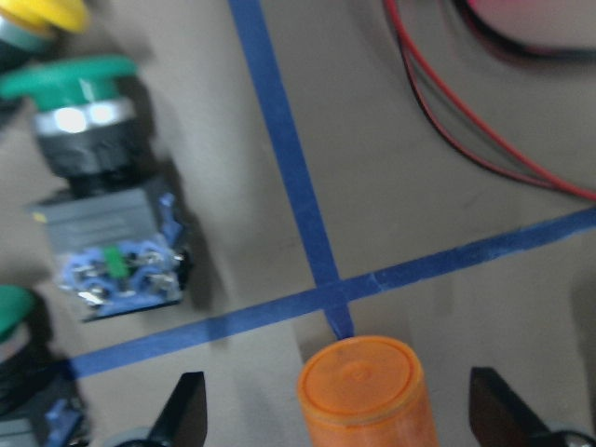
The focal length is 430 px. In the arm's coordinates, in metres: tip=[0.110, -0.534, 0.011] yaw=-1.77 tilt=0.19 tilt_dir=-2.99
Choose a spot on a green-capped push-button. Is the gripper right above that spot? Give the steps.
Green-capped push-button: pixel (77, 81)
Spot straight below the gripper: (326, 344)
Gap right in the picture ≈ -0.081 m
Gap up in the picture ≈ 0.106 m
Picture right, in the arm's axes = (cos(yaw), sin(yaw)) = (cos(-1.77), sin(-1.77)) = (-0.198, -0.980)
Picture up, in the arm's axes = (-sin(yaw), cos(yaw)) = (0.980, -0.198)
Move = gap right × picture right + gap up × picture up = -0.081 × (-0.198, -0.980) + 0.106 × (0.980, -0.198) = (0.120, 0.058) m
Goal = tip + move = (0.110, -0.534) + (0.120, 0.058) = (0.230, -0.476) m
Length of the move = √(0.120² + 0.058²) = 0.133 m
Lined up (within 0.02 m)? 0.133 ≥ 0.02, so no
